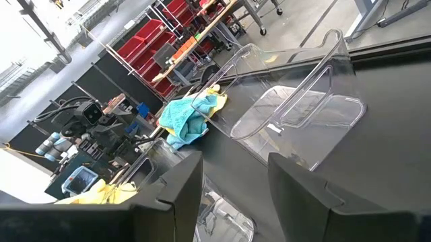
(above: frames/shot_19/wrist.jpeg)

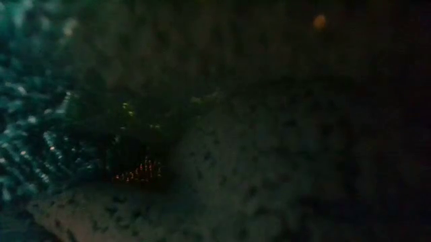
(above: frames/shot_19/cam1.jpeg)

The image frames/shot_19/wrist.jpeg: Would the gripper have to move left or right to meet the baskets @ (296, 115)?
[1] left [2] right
[2] right
